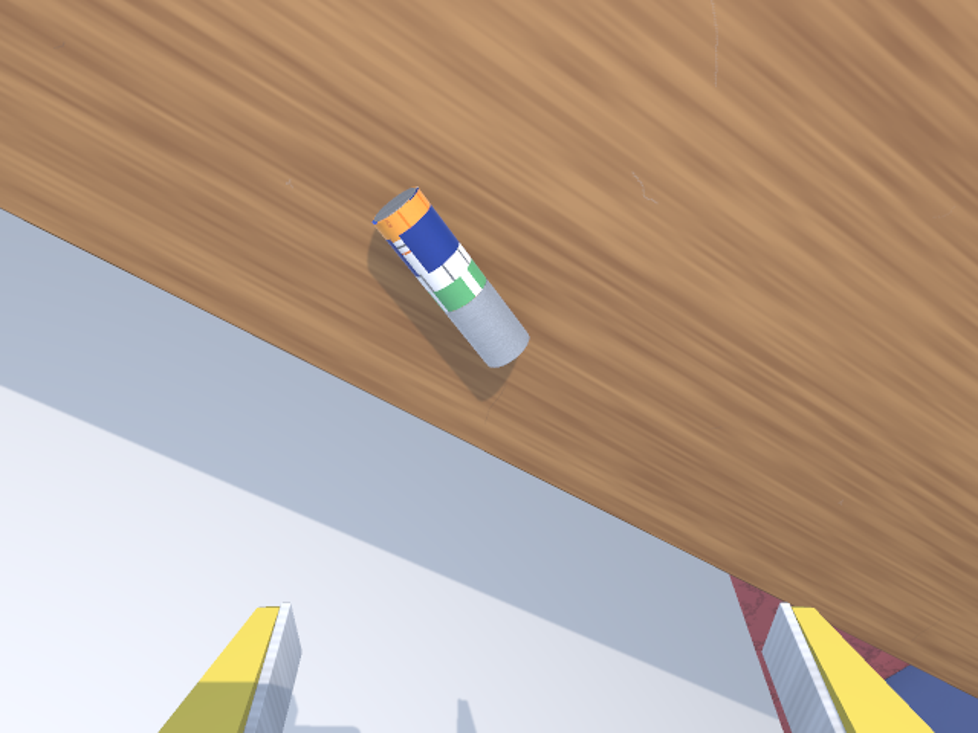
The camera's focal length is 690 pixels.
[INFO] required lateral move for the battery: left
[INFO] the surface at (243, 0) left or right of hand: left
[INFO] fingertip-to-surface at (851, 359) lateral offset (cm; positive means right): +12.8
